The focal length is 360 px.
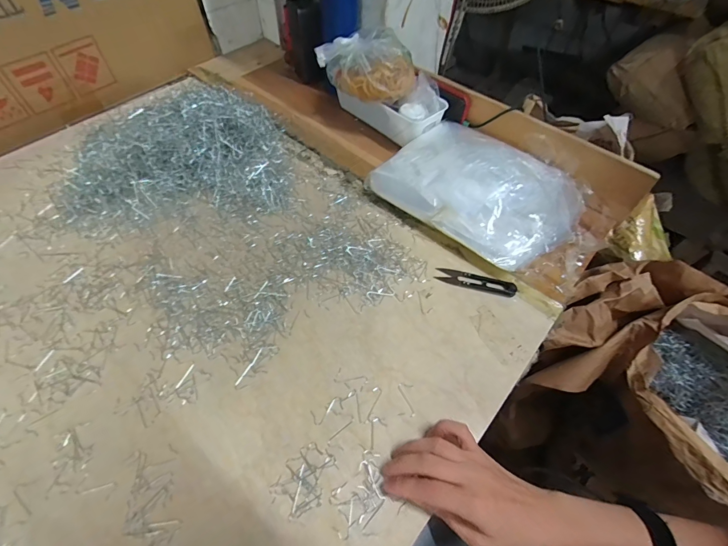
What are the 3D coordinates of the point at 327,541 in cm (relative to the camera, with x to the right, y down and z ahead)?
(-3.1, 23.2, 30.5)

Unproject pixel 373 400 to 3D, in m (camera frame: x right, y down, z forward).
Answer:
(0.010, 0.136, 0.375)

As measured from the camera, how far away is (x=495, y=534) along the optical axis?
28.0 cm

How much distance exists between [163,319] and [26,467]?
17.1 cm

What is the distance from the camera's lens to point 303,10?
634mm

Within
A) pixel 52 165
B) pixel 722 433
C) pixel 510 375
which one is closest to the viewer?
pixel 510 375

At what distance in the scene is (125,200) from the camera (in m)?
0.51

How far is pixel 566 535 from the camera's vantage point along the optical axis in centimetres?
28.7

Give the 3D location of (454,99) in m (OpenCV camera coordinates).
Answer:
(0.147, -0.280, 0.581)

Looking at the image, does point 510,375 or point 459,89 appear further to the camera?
point 459,89

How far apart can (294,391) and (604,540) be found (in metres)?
0.30

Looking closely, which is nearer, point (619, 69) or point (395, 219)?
point (395, 219)

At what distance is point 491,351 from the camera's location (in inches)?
16.12

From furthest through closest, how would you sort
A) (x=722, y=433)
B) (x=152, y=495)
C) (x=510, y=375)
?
1. (x=722, y=433)
2. (x=510, y=375)
3. (x=152, y=495)

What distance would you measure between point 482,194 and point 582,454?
19.78 inches

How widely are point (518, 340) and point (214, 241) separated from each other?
410mm

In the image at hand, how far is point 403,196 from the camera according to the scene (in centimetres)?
50.5

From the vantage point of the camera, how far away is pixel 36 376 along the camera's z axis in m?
0.38

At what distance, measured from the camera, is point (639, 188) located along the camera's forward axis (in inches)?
18.64

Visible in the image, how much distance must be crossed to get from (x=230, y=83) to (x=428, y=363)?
2.101 ft

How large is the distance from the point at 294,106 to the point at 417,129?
0.25m

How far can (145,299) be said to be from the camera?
1.431 ft

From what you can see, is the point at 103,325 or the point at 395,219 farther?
the point at 395,219
